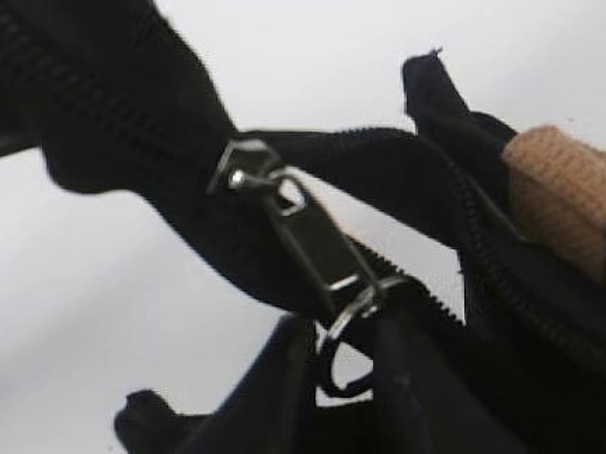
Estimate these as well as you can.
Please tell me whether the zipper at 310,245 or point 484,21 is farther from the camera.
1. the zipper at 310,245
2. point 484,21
2.
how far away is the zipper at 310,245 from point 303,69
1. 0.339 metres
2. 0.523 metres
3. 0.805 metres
1.
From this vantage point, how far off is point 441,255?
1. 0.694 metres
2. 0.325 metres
2.
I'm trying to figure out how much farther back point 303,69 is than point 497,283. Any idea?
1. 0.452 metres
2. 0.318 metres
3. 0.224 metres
2.
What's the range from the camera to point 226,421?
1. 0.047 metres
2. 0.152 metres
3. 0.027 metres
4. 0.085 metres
4.
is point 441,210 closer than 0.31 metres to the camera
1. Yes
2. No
1.
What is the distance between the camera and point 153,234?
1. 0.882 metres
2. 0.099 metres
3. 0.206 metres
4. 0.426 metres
4.
